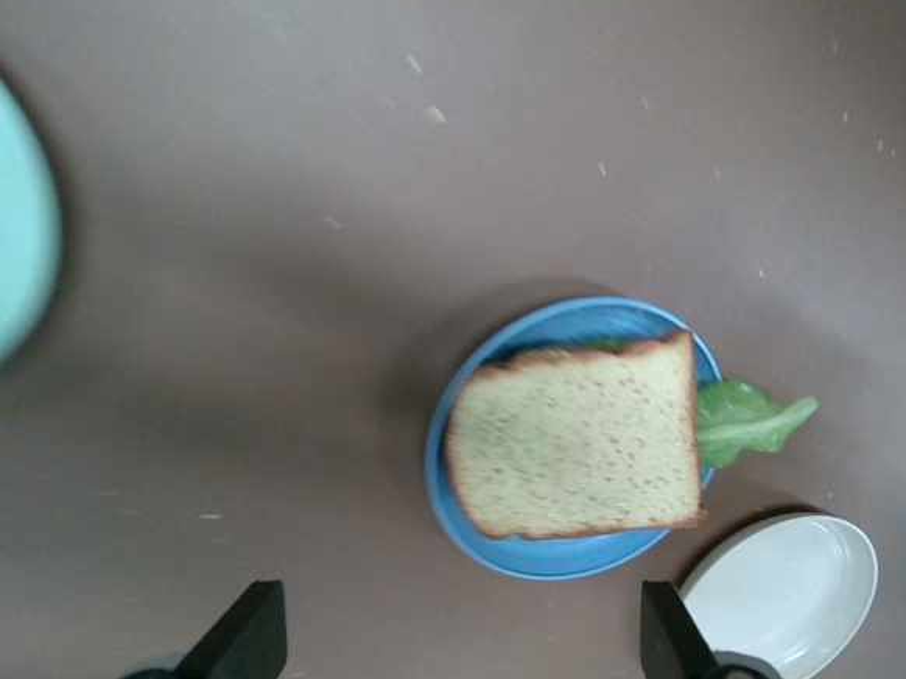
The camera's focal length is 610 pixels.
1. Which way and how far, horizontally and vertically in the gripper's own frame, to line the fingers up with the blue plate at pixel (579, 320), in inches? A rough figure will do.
2 to the right, 3 up
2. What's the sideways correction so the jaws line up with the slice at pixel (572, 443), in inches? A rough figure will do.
2 to the right
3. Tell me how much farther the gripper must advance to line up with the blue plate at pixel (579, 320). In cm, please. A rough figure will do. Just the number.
21
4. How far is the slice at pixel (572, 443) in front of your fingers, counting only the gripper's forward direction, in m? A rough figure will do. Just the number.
0.21
